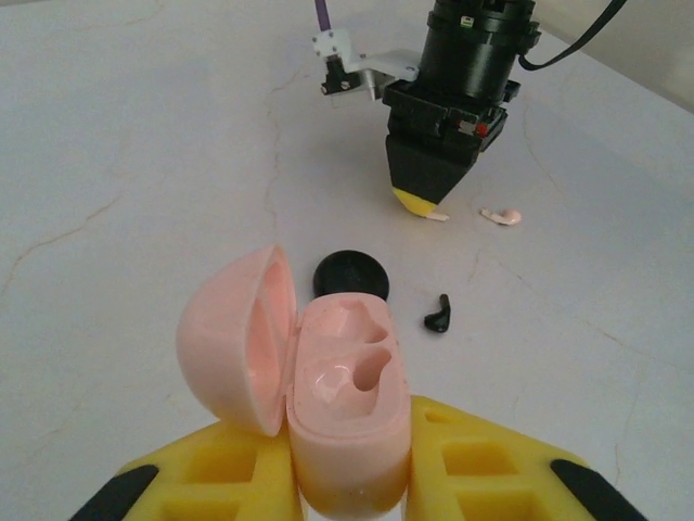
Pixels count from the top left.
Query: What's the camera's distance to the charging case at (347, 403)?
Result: 2.9 inches.
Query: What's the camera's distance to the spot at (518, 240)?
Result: 13.6 inches.
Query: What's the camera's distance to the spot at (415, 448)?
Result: 2.7 inches.
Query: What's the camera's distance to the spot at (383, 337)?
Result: 3.3 inches.
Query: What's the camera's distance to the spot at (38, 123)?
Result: 12.7 inches.
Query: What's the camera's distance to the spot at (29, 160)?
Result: 11.8 inches.
